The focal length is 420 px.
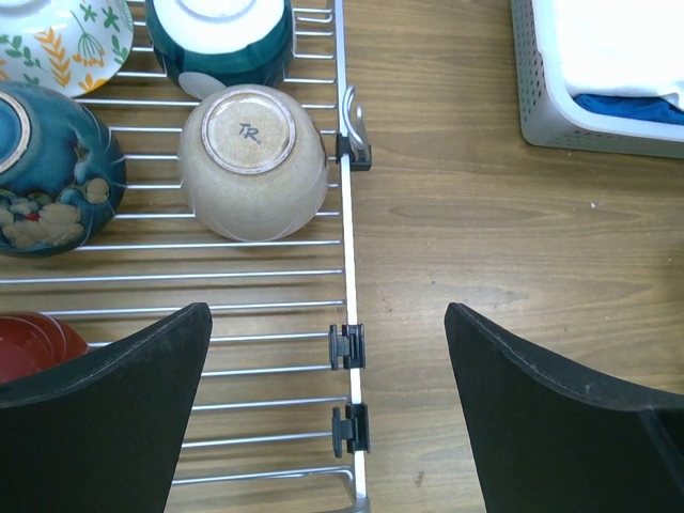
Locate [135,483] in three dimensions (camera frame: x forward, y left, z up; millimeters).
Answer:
(98, 50, -53)

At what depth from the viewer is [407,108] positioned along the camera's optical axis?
41.3 centimetres

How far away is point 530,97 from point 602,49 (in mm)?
71

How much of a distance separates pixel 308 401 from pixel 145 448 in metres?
0.25

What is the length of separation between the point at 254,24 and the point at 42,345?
10.17 inches

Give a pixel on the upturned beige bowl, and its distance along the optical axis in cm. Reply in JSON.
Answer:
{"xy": [253, 160], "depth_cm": 27.0}

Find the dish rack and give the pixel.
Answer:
(344, 258)

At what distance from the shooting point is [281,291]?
0.36m

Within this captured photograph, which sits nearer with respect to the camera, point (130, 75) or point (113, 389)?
point (113, 389)

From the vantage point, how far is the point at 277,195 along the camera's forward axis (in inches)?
11.00

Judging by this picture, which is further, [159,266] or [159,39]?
[159,266]

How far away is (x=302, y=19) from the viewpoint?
41.1cm

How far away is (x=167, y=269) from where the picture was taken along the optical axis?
1.152 feet

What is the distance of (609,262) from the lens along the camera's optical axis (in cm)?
41.0

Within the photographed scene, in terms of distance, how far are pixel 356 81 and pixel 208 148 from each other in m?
0.20

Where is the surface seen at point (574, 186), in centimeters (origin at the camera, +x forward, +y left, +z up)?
(42.2, -23.3, 7.6)

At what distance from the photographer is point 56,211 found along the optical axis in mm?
267

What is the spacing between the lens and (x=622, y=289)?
40.6cm
